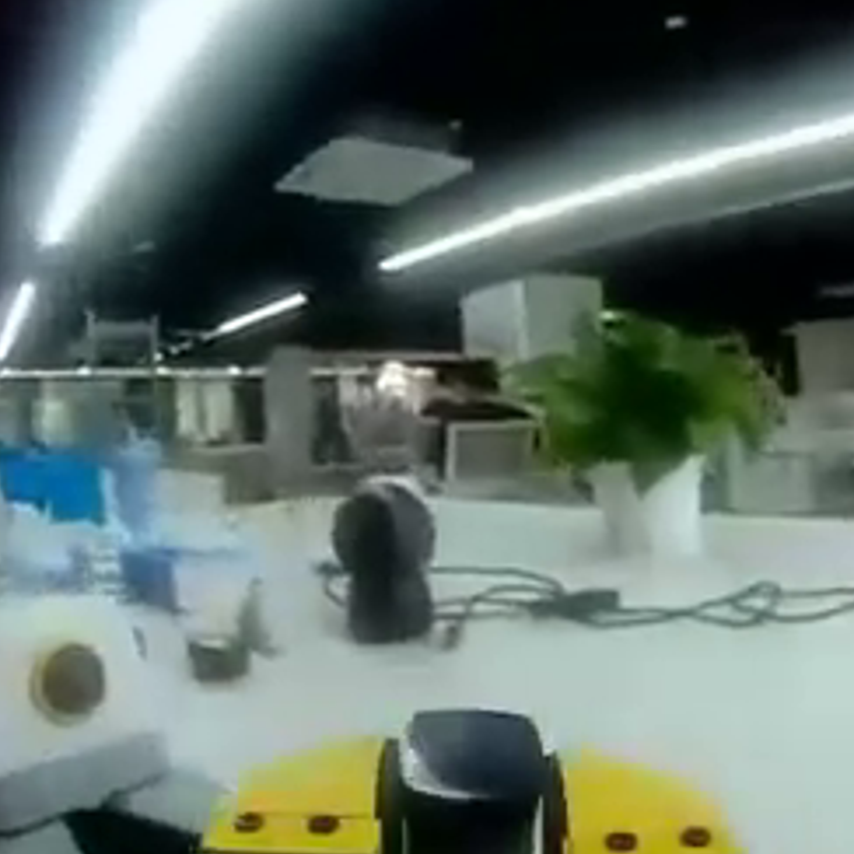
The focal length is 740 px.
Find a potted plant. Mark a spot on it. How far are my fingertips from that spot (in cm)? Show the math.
Where the fingertips would meet: at (566, 694), depth ≈ 12.8 cm
Potted plant: at (645, 397), depth ≈ 89.1 cm
Forward = object depth - fingertip depth = 89.1 - 12.8 = 76.3 cm
Right of the fingertips ≈ 16.0 cm
Down from the fingertips ≈ -5.0 cm
Total distance = √(forward² + right² + down²) = √(76.3² + 16.0² + (-5.0)²) = 78.1 cm
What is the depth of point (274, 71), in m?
3.088
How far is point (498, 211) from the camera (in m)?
4.696
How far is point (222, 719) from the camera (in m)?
0.445
